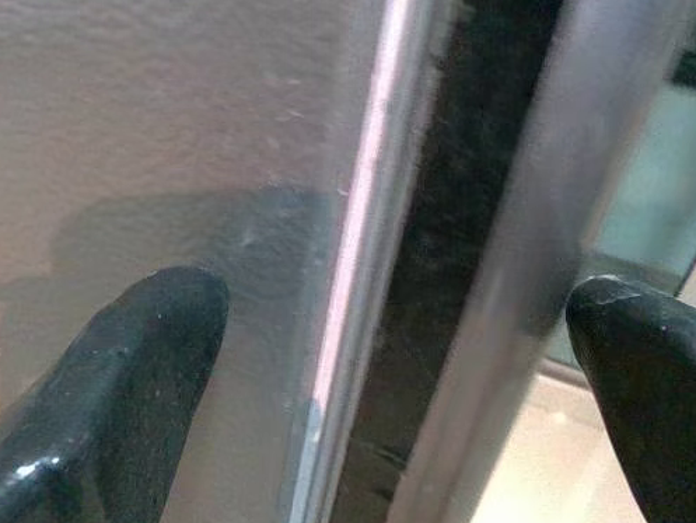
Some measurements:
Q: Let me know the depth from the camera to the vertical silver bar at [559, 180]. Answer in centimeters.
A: 8.3 cm
